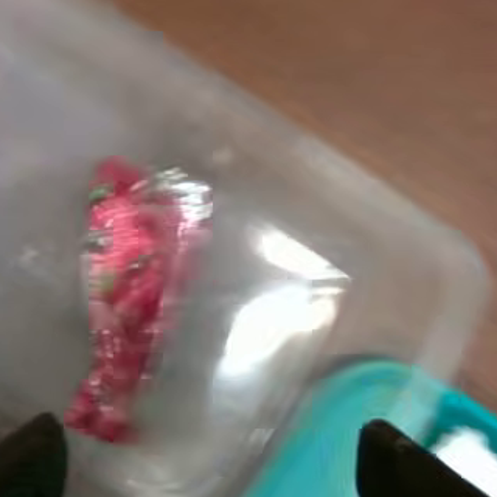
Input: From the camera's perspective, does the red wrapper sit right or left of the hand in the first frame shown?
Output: left
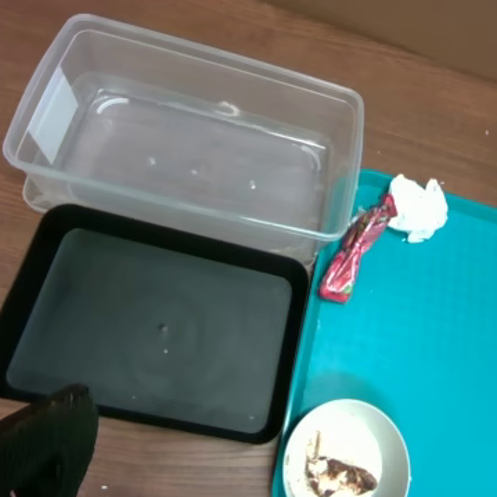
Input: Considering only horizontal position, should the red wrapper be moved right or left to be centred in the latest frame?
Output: left
